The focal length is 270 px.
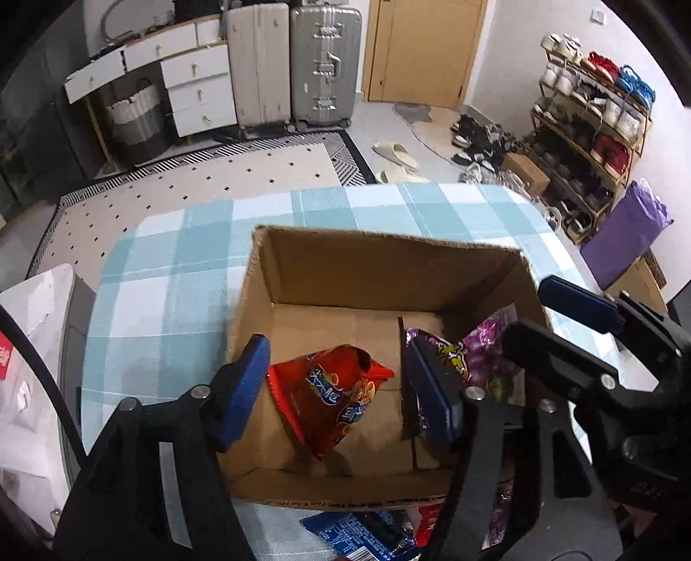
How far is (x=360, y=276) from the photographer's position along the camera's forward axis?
0.233m

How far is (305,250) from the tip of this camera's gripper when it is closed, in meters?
0.096

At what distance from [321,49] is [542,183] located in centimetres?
171.9

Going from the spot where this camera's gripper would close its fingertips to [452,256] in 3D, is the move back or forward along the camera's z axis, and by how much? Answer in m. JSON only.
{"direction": "forward", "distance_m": 0.073}

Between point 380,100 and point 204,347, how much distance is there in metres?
3.022

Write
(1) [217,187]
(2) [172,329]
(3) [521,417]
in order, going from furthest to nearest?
1. (1) [217,187]
2. (2) [172,329]
3. (3) [521,417]

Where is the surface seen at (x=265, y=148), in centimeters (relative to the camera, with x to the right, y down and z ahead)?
(-47.2, -78.0, 150.6)

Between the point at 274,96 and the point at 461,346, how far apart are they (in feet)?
6.240

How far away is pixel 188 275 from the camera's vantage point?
0.978ft

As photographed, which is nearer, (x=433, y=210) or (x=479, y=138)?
(x=433, y=210)

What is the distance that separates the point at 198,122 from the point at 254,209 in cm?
165.3

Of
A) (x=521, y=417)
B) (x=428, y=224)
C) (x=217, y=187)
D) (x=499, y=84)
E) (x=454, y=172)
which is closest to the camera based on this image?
(x=521, y=417)

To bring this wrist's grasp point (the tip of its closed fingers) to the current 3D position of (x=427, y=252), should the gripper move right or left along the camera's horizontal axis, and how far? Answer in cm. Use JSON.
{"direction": "right", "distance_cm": 7.0}

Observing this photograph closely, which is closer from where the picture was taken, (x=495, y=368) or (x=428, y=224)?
(x=495, y=368)

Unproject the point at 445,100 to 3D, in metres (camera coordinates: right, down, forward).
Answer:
(1.302, -2.108, 2.580)

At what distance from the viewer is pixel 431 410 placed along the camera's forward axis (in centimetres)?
7.7

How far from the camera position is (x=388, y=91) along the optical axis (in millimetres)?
2380

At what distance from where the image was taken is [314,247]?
204 mm

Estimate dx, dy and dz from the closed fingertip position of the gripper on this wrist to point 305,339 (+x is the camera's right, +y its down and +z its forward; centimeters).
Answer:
(-3.5, 3.3, 12.7)

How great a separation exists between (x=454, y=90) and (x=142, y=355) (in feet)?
11.957

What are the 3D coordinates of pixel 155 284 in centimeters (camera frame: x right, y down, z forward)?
(-24.0, 1.7, 28.5)

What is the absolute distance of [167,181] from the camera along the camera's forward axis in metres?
1.278

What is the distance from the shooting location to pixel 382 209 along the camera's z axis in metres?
0.393

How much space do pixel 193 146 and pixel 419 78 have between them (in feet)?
8.006

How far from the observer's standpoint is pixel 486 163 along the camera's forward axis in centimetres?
167.1

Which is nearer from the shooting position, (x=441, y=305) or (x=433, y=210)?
(x=441, y=305)

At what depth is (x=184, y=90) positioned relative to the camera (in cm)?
119.6
